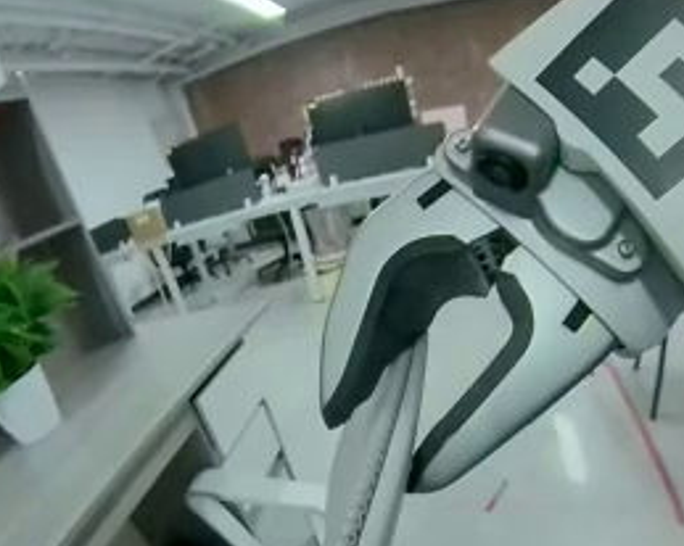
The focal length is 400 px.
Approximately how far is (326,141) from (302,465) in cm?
212.6

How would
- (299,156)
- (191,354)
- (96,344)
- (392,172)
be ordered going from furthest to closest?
(299,156)
(392,172)
(96,344)
(191,354)

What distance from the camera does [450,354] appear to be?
6.270ft

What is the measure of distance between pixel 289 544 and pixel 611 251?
3.108 ft

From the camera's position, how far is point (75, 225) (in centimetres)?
76.4

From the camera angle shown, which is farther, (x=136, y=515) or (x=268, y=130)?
(x=268, y=130)

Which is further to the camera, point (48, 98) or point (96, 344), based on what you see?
point (48, 98)

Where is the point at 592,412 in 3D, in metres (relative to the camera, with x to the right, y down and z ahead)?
(0.919, 0.434, 1.283)

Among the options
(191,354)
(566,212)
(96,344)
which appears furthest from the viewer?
(96,344)

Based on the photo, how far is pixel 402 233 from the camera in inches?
6.47

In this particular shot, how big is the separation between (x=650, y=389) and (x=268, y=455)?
1484 mm

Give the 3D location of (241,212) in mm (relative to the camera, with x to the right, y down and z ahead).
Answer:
(-701, -453, 2925)

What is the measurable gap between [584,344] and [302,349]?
224.5 cm

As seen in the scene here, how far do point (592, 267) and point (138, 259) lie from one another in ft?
14.98

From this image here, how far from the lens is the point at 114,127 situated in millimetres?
4683

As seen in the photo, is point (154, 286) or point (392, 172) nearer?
point (392, 172)

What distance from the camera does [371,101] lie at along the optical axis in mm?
2622

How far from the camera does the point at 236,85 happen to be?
567.5 centimetres

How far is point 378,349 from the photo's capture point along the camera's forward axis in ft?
0.55

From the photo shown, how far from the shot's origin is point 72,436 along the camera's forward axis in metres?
0.45

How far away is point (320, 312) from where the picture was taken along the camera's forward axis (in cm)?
281.3

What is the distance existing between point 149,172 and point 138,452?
541.8 cm

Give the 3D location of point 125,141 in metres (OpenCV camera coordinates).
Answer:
(-2.592, -1.802, 4.806)
